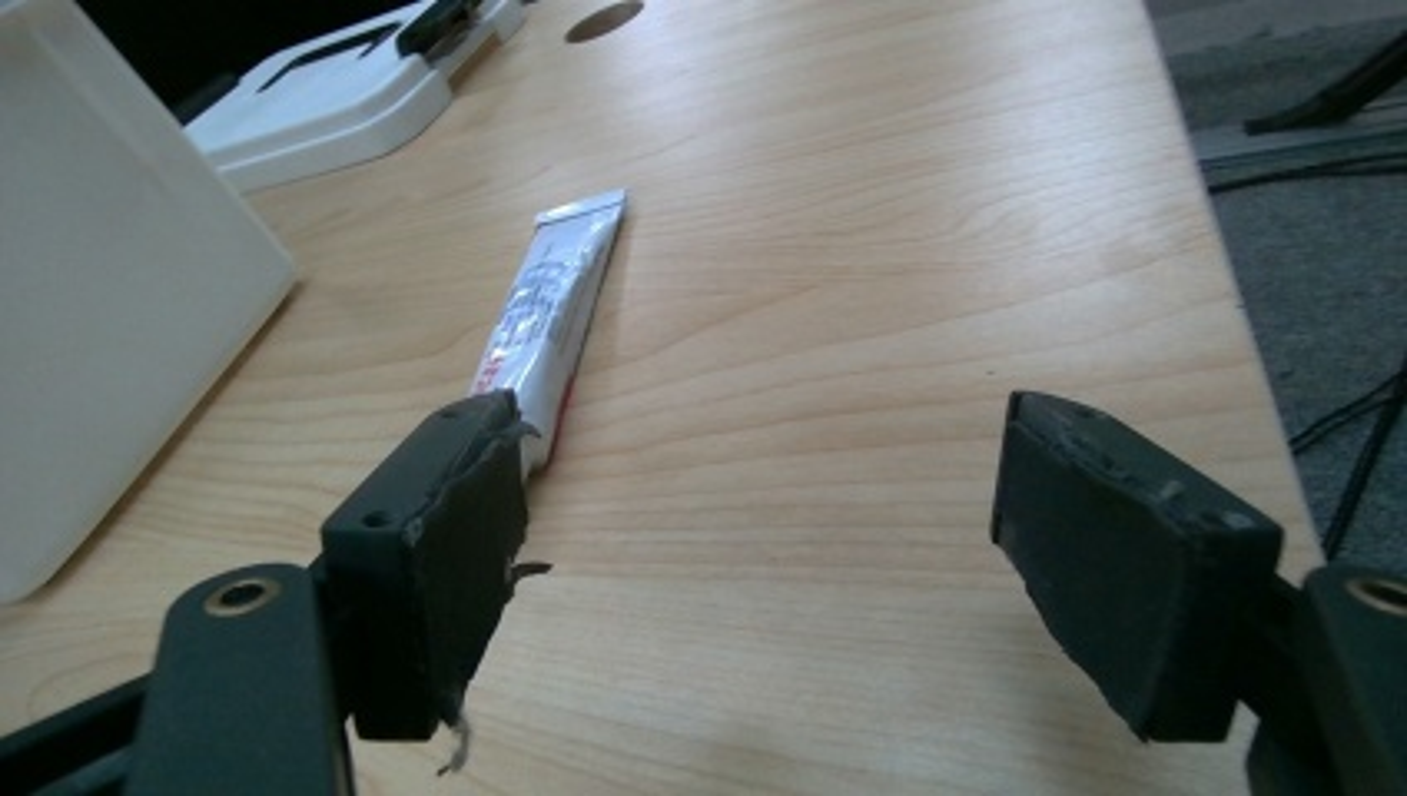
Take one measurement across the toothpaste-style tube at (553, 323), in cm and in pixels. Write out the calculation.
Physical size ≈ 2.3 cm
Edges: (506, 309), (585, 333)
Apparent size = √((585 - 506)² + (333 - 309)²) = 83 px
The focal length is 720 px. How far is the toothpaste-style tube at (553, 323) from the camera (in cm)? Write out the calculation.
Distance from the camera = focal length × physical size / apparent size = 720 × 2.3 / 83 = 20.0 cm
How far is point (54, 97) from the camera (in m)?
0.216
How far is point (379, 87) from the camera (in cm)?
37.9
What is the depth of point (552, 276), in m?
0.207
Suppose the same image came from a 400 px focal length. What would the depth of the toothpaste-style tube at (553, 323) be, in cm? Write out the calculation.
Distance from the camera = focal length × physical size / apparent size = 400 × 2.3 / 83 = 11.1 cm
